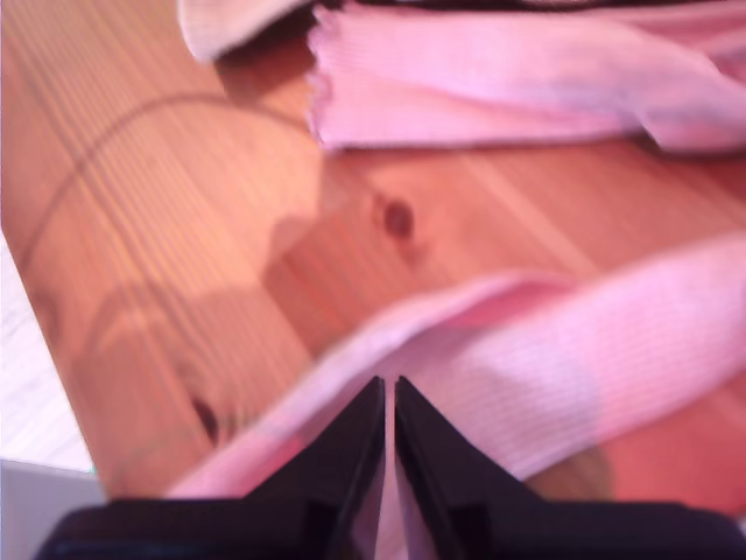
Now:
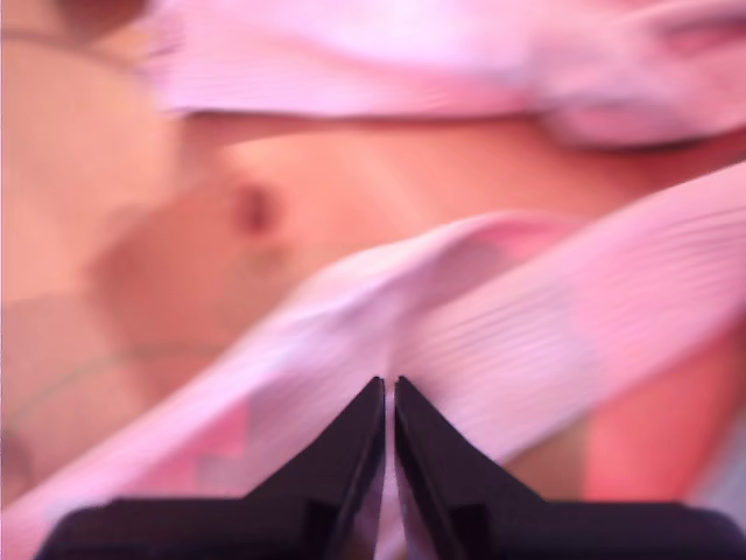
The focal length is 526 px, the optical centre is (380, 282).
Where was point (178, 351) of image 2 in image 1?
[334, 335]
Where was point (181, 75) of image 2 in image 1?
[338, 119]
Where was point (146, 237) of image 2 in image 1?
[306, 246]
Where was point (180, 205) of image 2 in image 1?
[333, 221]
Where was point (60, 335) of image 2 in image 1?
[237, 324]
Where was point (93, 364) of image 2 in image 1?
[265, 346]
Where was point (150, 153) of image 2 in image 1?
[308, 182]
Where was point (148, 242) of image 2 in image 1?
[308, 250]
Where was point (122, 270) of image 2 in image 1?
[287, 272]
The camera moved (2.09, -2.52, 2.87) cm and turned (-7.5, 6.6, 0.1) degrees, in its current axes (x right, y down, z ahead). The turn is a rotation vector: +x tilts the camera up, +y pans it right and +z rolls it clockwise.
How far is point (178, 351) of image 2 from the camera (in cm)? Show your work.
In image 1: (334, 335)
Lens distortion: small
With the camera's turn undone = (334, 335) rotated by (7.5, -6.6, -0.1) degrees = (272, 266)
Disparity in x = 272 − 178 = 94 px
Pixels from centre = 272 − 380 = -108 px
Depth = (focal length × move right − pixels from centre × move ahead) ÷ disparity = (526 × 2.09 − (-108) × 2.87) ÷ 94 = (1099.34 − (-309.96)) ÷ 94 = 1409.3 ÷ 94 = 15.0 cm
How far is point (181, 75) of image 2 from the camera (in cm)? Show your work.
In image 1: (338, 119)
Lens distortion: small
With the camera's turn undone = (338, 119) rotated by (7.5, -6.6, -0.1) degrees = (272, 36)
Disparity in x = 272 − 181 = 91 px
Pixels from centre = 272 − 380 = -108 px
Depth = (focal length × move right − pixels from centre × move ahead) ÷ disparity = (526 × 2.09 − (-108) × 2.87) ÷ 91 = (1099.34 − (-309.96)) ÷ 91 = 1409.3 ÷ 91 = 15.5 cm
